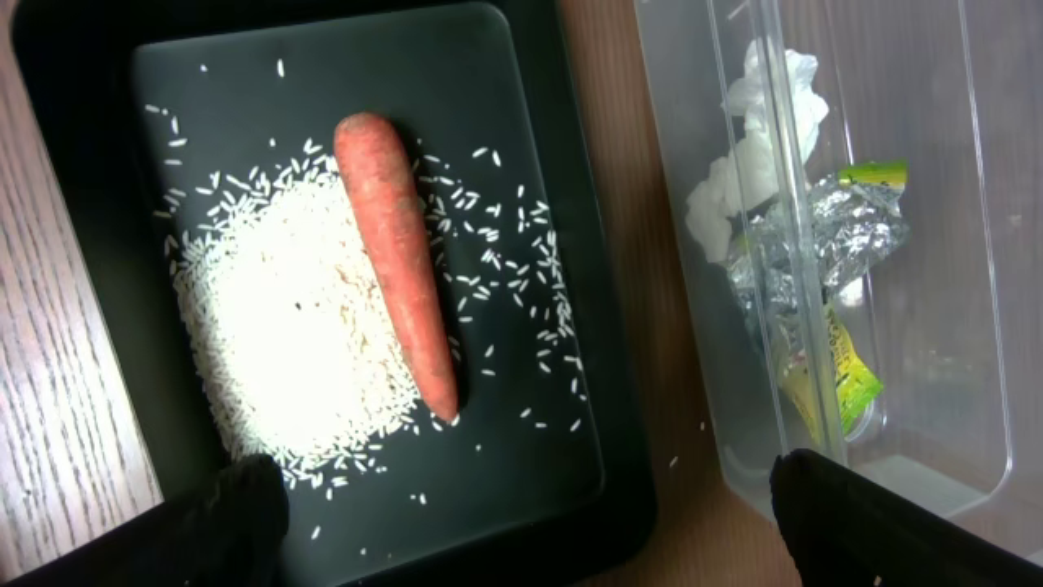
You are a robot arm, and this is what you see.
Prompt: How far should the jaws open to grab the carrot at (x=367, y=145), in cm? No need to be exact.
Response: 2 centimeters

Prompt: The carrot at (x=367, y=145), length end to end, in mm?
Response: 137 millimeters

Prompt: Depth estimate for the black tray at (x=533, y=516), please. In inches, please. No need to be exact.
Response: 10 inches

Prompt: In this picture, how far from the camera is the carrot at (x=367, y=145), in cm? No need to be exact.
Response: 22 centimeters

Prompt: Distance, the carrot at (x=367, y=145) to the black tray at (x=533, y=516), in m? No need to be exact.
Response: 0.19 meters

